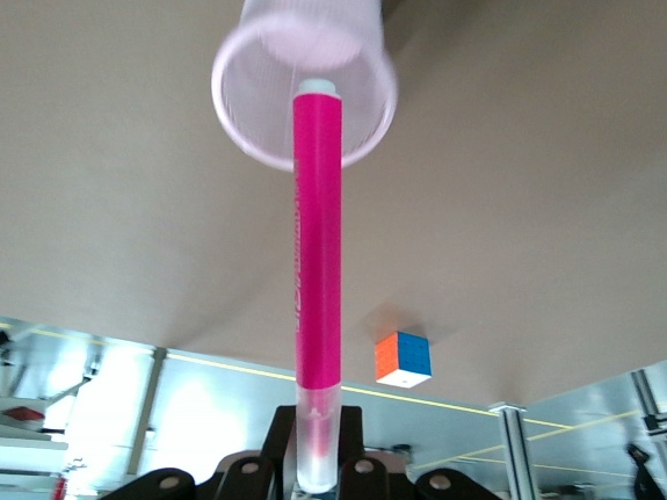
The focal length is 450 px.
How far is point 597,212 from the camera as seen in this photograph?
430 millimetres

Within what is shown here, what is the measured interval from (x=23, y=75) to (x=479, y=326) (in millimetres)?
585

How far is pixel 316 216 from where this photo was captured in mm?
126

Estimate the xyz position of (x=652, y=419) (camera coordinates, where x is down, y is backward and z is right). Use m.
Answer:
(0.480, -1.224, 0.904)

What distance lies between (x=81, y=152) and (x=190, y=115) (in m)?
0.11

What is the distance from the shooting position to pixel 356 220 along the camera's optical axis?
17.64 inches

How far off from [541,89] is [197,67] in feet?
0.80

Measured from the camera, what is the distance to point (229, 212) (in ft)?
1.45

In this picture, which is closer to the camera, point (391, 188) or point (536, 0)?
point (536, 0)

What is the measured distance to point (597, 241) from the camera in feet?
1.54

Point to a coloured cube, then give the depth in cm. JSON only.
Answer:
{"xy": [404, 357], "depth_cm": 64.8}

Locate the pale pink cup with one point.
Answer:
[304, 78]

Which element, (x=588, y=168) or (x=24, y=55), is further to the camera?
(x=588, y=168)

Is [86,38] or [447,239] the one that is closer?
[86,38]

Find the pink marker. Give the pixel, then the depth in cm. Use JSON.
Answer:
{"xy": [318, 246], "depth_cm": 12.9}

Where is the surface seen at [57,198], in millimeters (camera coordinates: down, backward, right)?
(-48, -427, -259)

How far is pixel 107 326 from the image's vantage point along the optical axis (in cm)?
65.7

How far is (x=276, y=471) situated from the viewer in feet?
0.40

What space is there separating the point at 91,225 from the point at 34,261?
0.12 metres

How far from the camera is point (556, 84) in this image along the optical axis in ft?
1.04
